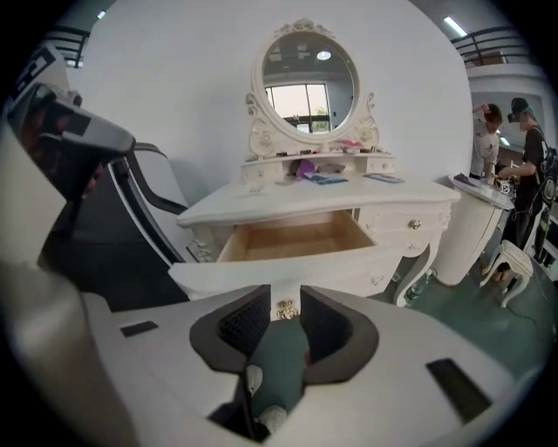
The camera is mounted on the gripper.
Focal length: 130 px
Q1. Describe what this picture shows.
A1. A fisheye view from a gripper shows an ornate white piece of furniture with an open, empty-looking compartment, while people stand off to the right.

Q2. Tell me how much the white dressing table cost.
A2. I can't tell its price from a photo.

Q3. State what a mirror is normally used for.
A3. It is used for looking at your own reflection.

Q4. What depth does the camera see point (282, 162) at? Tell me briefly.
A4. In camera coordinates, point (282, 162) has a depth of 544 millimeters.

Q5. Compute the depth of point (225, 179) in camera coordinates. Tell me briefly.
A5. Along the camera's viewing axis, point (225, 179) is 673 millimeters out.

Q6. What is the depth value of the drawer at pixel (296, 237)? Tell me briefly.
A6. The depth of the drawer at pixel (296, 237) is 398 millimeters.

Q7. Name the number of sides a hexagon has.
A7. A hexagon has six sides.

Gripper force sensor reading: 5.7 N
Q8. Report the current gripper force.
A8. 5.7 N

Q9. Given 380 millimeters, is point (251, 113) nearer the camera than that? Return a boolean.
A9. False

